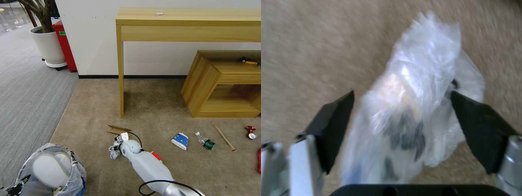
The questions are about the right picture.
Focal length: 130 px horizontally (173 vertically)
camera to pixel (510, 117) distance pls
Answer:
About 5.6 inches from the camera.
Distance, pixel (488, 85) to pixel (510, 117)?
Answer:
approx 1.4 inches
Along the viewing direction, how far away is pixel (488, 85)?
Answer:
The camera is 5.8 inches from pixel (488, 85).
